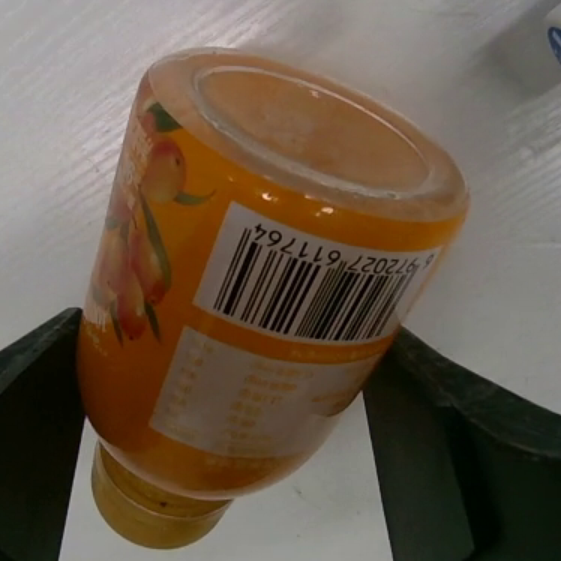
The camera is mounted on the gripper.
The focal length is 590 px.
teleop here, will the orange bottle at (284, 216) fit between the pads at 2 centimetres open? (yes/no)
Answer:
no
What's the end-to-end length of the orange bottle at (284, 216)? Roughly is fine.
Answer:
11 centimetres
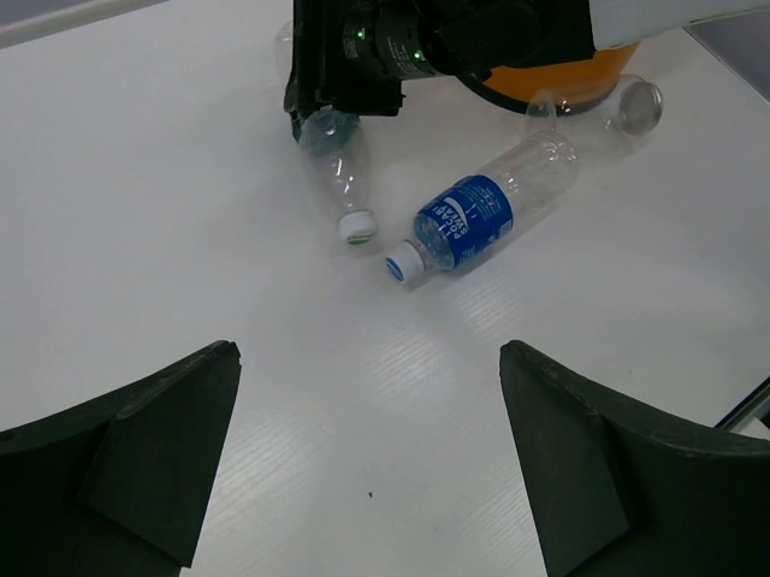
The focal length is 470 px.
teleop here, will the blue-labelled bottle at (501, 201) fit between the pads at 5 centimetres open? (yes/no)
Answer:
no
